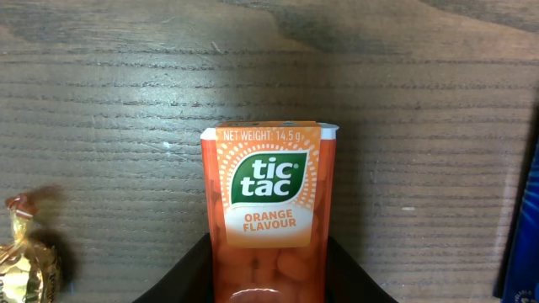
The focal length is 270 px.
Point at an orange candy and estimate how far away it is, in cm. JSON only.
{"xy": [292, 266], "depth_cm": 7.7}
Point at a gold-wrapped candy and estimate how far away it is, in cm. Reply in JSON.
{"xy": [30, 273], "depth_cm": 8.7}
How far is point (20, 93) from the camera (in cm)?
8.4
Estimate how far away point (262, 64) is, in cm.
8.7
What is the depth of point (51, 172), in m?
0.089
